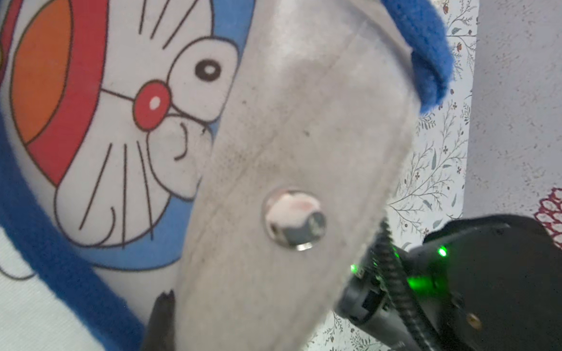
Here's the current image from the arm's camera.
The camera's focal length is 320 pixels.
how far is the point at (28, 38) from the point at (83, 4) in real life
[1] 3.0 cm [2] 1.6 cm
[1] 3.0 cm
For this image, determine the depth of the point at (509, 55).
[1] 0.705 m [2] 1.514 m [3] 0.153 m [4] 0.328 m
[1] 0.705 m
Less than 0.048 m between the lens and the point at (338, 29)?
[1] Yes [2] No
[2] No
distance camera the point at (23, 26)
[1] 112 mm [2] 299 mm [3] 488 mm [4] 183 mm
[1] 112 mm
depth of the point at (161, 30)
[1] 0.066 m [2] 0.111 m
[2] 0.111 m
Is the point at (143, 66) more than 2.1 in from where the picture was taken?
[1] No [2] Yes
[2] Yes
